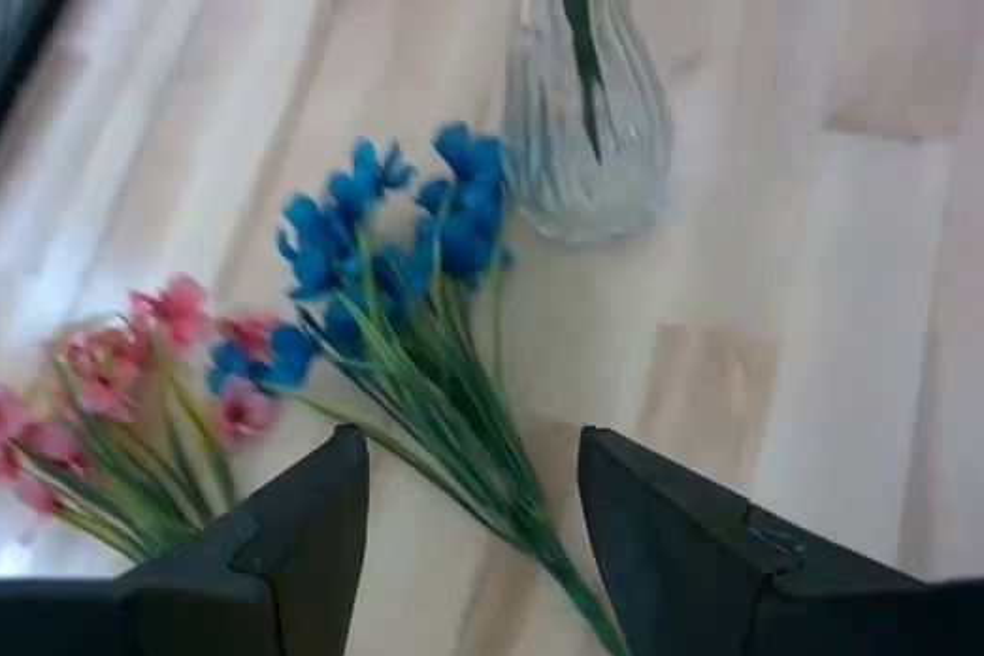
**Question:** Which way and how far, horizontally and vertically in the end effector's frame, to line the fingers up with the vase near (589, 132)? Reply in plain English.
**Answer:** The sideways and vertical offset from the gripper's axis to the vase near (589, 132) is 5.1 cm right and 5.2 cm up.

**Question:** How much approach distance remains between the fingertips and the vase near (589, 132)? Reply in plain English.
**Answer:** The approach-axis offset between the TCP and the vase near (589, 132) is 13.8 cm.

